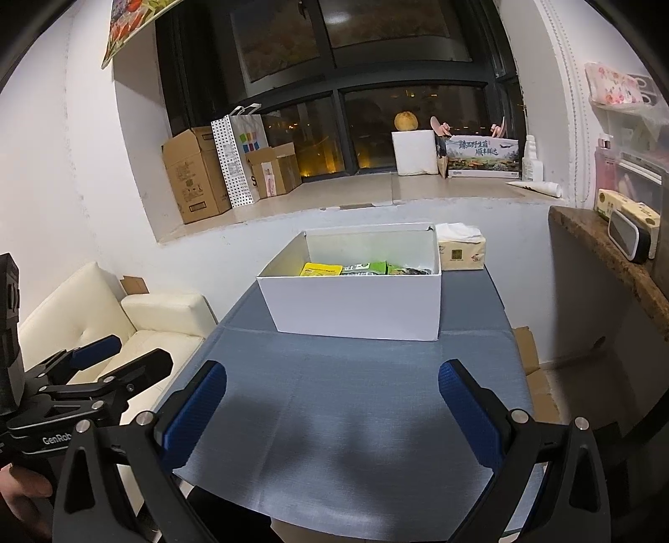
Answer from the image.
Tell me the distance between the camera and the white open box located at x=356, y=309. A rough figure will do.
Approximately 378 mm.
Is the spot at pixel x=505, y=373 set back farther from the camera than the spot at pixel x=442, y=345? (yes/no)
No
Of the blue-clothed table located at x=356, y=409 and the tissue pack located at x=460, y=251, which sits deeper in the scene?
I think the tissue pack.
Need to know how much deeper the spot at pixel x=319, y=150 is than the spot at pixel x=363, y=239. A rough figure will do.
By about 556 mm.
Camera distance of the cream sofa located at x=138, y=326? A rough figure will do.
Estimated at 1084 mm.
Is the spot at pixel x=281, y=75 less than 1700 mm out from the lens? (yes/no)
Yes
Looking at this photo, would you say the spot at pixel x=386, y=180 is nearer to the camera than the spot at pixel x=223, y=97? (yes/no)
Yes
